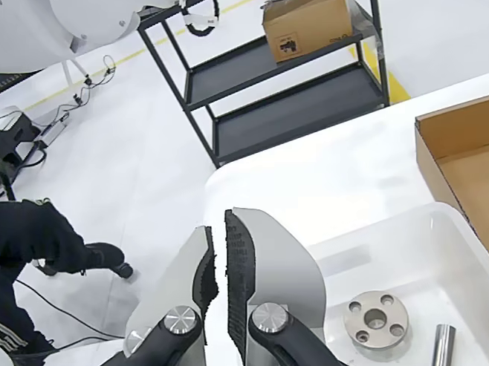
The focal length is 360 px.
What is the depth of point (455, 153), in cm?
40.7
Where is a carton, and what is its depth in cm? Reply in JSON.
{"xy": [312, 18], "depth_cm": 114.9}
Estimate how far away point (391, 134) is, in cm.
49.0
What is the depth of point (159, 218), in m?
1.61
